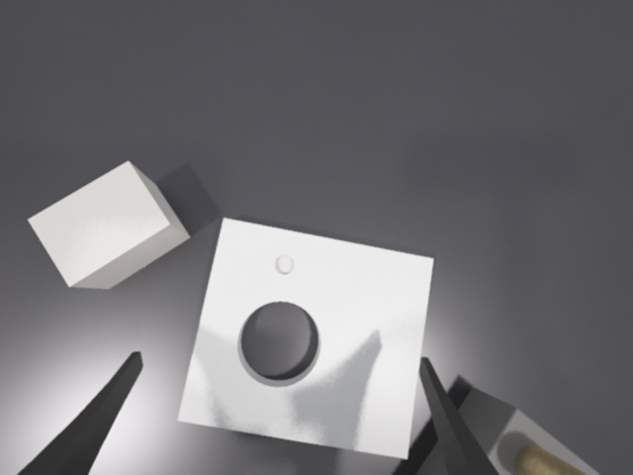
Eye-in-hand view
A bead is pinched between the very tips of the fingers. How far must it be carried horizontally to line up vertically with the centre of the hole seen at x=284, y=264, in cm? 3
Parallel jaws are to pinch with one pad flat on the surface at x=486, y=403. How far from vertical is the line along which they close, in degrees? 90
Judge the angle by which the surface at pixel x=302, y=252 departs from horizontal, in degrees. 0
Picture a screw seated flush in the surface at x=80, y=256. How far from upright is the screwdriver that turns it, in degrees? 0
